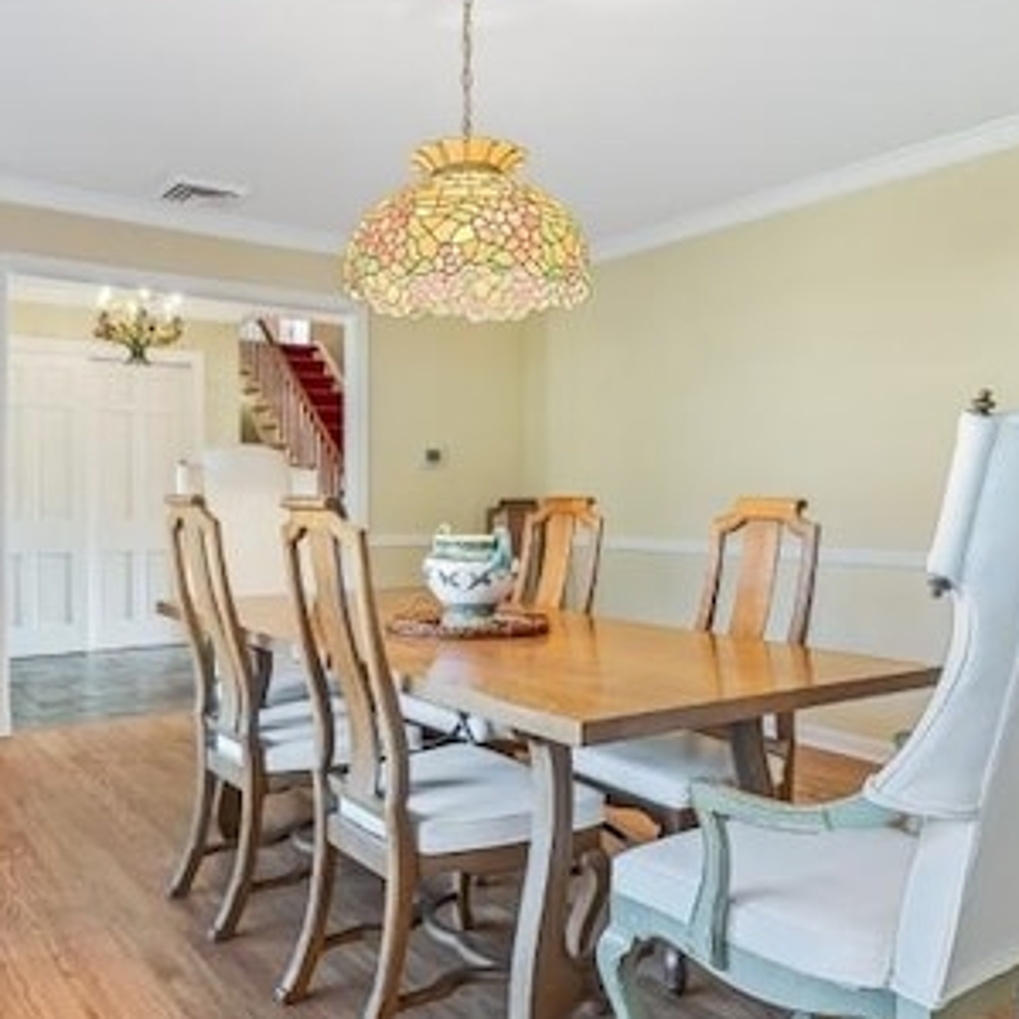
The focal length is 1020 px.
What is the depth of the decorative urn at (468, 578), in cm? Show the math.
Endpoints: (468, 533), (468, 627)
Real span: about 24.5 cm
Span in the image = 627 - 533 = 94 px
Depth = focal length * real span / span in the image = 1020 * 24.5 / 94 = 265.9 cm
